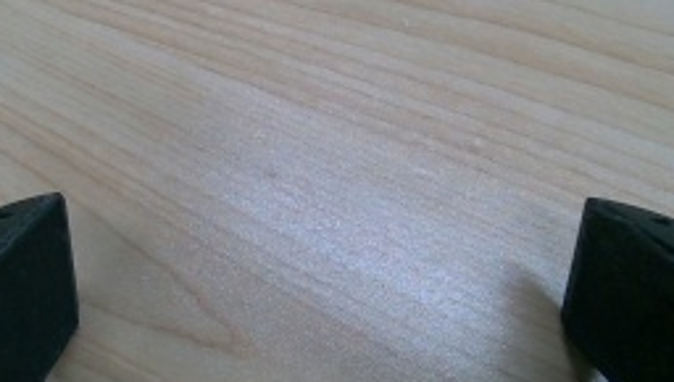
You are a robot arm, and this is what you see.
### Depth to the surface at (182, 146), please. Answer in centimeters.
It's roughly 11.5 centimeters from the lens.

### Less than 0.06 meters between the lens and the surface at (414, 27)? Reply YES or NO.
NO

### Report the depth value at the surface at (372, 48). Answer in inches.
5.1 inches.

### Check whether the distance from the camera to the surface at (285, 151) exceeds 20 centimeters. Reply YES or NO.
NO

